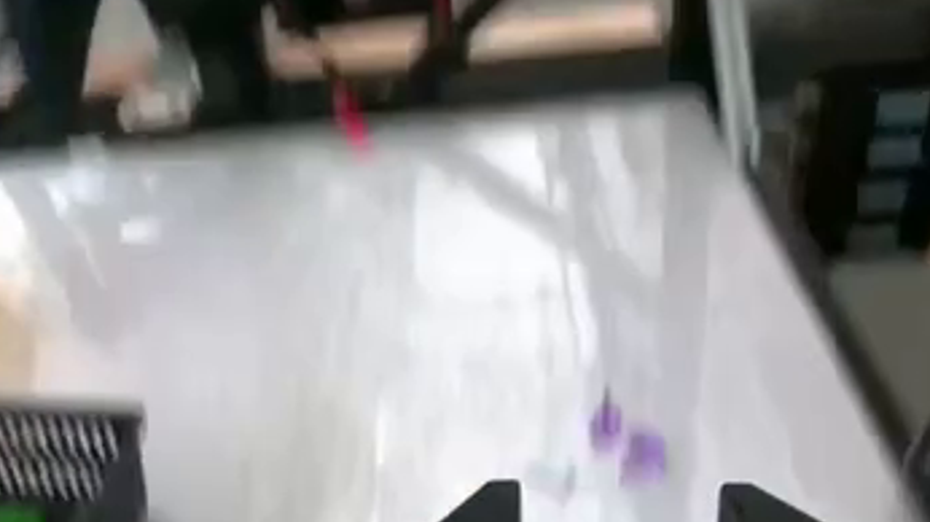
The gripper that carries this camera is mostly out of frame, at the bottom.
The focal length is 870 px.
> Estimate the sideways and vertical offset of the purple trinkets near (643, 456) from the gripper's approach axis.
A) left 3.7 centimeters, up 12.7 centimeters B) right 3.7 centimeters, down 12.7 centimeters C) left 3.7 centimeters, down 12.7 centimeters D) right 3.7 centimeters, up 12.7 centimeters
B
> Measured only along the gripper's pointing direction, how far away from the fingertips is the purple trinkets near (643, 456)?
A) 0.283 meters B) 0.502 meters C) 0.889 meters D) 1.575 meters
A
